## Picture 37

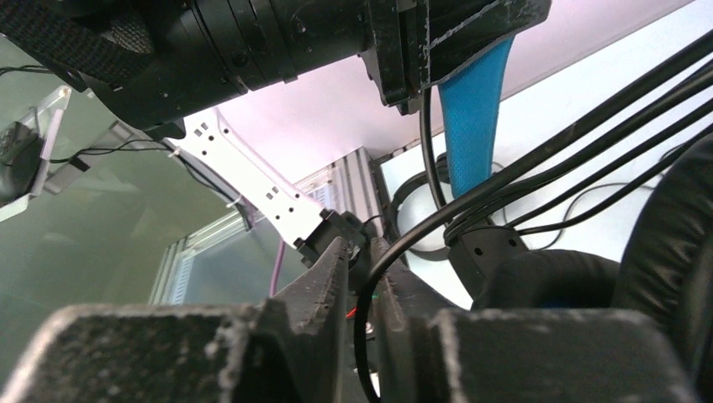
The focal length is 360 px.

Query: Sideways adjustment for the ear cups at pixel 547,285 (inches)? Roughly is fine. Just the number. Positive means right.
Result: +3
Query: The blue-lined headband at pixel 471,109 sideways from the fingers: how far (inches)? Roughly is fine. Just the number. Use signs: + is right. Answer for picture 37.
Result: +2
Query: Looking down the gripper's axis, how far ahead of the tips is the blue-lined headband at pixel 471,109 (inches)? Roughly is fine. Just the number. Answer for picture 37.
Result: 3
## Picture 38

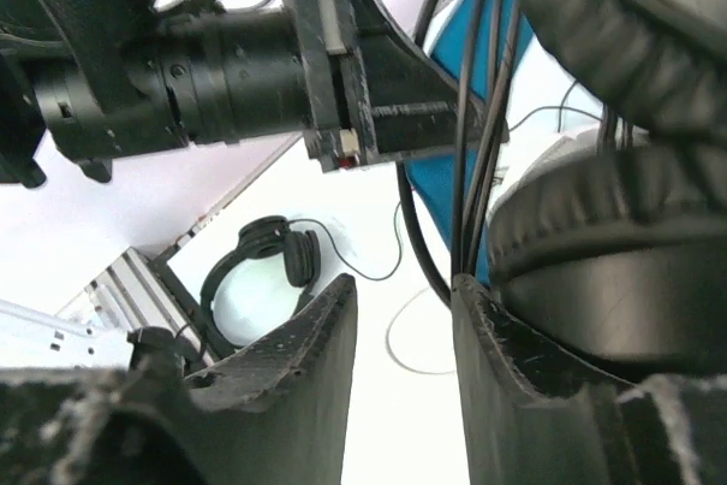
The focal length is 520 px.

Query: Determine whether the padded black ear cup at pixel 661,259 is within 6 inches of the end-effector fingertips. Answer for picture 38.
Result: yes
